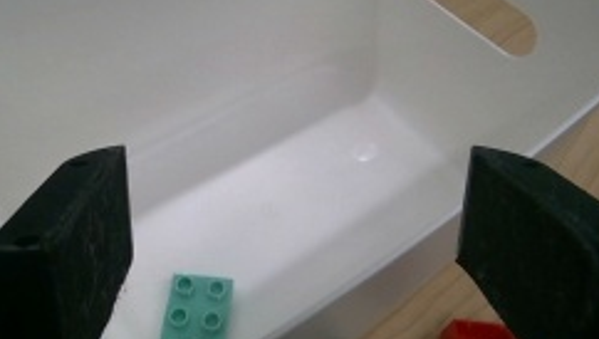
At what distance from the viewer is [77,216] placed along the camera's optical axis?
7.4 centimetres

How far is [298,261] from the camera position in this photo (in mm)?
298

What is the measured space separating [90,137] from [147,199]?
48 mm

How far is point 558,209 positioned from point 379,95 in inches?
11.73

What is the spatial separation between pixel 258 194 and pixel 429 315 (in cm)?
11.5

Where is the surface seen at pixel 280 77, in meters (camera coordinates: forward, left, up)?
(0.364, 0.013, 0.062)

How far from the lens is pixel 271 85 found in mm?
361

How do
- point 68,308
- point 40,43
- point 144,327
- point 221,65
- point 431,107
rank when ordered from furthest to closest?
point 431,107
point 221,65
point 144,327
point 40,43
point 68,308

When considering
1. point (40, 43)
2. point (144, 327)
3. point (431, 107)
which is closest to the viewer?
point (40, 43)

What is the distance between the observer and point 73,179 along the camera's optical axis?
82mm

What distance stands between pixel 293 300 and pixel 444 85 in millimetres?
156

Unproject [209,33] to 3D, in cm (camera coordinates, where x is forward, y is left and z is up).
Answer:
(30.0, 5.2, 7.7)

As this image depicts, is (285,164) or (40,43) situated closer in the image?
(40,43)

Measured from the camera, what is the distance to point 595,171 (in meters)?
0.369

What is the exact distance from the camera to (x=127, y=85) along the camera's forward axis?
11.22 inches

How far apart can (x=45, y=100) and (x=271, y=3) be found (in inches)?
5.54

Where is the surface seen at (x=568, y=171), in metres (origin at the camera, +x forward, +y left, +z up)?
(0.366, -0.173, -0.001)

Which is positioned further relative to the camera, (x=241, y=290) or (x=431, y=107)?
(x=431, y=107)

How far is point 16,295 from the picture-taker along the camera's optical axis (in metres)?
0.066

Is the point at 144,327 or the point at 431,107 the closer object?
the point at 144,327

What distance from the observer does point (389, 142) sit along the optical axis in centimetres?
35.6

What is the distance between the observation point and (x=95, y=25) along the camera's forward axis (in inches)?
9.64

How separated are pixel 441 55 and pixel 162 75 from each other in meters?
0.162
